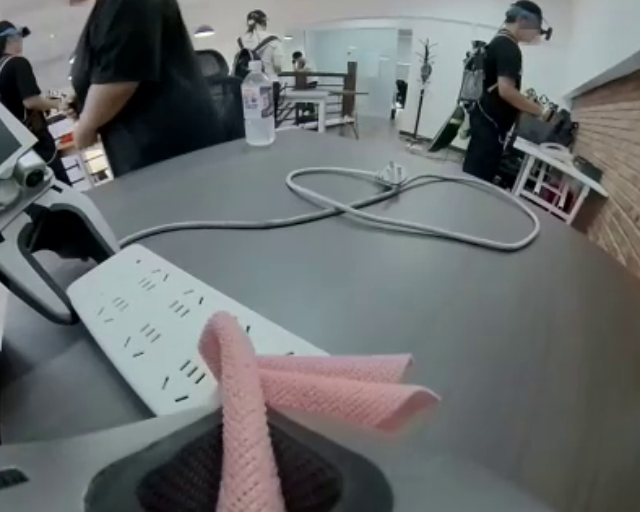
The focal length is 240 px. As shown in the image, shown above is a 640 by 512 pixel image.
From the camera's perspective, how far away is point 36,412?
7.5 cm

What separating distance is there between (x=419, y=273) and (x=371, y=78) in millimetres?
5898

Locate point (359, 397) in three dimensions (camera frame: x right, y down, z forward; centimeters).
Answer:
(2.2, 6.7, 11.0)

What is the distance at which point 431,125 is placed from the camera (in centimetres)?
456.4

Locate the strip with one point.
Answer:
(150, 319)

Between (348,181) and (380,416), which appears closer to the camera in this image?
(380,416)

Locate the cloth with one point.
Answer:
[270,397]

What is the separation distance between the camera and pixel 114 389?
0.111m

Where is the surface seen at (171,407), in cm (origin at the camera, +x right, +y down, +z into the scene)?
(-7.7, 8.4, 10.1)

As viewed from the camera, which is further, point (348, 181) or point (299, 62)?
point (299, 62)

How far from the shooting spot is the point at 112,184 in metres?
0.400

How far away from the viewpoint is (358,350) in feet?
0.566

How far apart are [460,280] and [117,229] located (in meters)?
0.425

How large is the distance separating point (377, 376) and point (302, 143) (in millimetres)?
613

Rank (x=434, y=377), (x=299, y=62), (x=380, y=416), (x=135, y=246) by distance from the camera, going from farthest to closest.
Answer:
(x=299, y=62)
(x=135, y=246)
(x=434, y=377)
(x=380, y=416)

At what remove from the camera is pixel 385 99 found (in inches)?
196.68

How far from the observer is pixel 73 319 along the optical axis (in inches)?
5.08

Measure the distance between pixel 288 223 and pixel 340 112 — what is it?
5166mm

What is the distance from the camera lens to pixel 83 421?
0.285 ft
